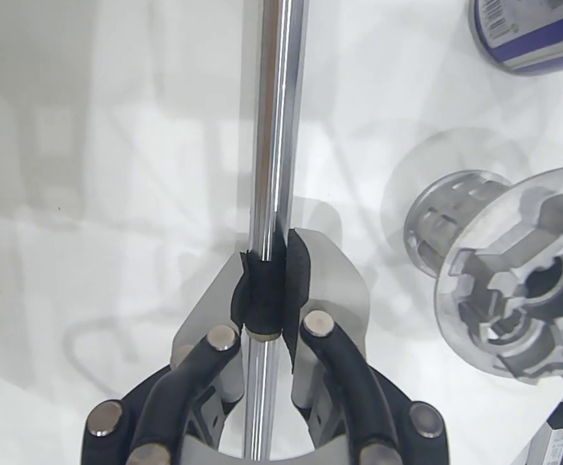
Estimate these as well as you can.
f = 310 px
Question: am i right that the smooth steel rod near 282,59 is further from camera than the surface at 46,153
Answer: no

